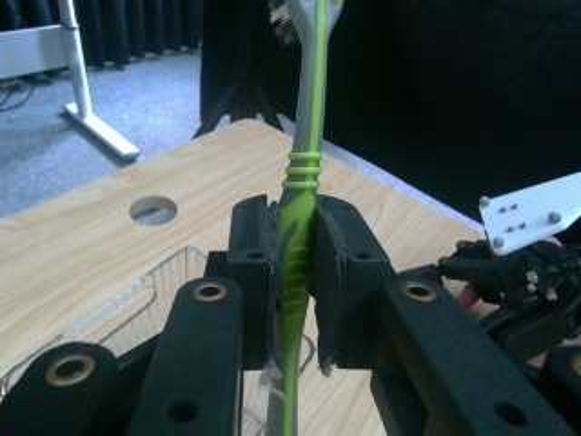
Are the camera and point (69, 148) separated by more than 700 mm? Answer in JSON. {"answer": true}
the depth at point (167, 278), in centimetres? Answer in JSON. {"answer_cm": 21.3}
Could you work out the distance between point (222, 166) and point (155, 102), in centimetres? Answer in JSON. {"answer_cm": 147.7}
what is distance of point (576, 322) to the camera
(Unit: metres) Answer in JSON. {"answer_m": 0.275}
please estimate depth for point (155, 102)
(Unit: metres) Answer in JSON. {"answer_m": 1.780}
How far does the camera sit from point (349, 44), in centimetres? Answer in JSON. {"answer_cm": 124.3}
